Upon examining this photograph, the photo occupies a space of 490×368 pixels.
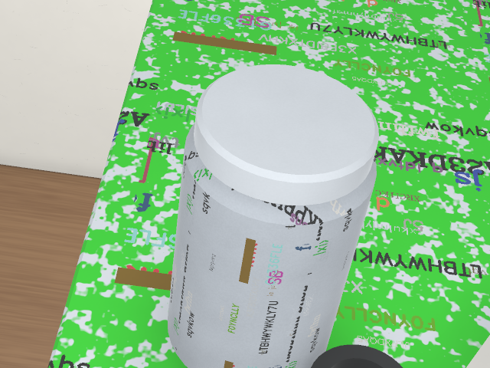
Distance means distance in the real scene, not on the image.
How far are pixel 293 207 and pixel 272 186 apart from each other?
1.4cm

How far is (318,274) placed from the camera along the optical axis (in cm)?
35.7

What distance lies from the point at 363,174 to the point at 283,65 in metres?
0.060

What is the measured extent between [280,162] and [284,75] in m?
0.053

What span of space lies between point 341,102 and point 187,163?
0.064m

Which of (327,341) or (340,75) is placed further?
(340,75)

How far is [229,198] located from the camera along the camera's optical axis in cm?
33.5

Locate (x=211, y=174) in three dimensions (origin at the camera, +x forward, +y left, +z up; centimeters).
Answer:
(34.0, 1.2, 0.4)

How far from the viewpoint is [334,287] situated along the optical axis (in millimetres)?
373

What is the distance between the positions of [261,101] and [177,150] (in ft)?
0.592

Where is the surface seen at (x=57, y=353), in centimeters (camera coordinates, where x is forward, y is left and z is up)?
(41.3, 8.4, -7.6)

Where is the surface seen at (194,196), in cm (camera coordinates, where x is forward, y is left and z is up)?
(34.7, 1.9, -0.5)

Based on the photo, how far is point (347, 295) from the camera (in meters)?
0.459

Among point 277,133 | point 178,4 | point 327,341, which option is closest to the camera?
point 277,133

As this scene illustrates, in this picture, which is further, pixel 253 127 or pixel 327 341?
pixel 327 341

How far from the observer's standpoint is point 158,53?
592 mm

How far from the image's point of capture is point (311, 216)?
0.333 meters

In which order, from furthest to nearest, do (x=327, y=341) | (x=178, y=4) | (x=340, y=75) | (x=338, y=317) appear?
(x=178, y=4) → (x=340, y=75) → (x=338, y=317) → (x=327, y=341)

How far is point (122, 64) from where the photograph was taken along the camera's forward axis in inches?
62.76

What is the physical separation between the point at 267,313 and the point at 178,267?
0.148 feet

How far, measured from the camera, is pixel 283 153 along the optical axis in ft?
1.080

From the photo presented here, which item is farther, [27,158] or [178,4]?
[27,158]

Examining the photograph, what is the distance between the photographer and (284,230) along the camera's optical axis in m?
0.333
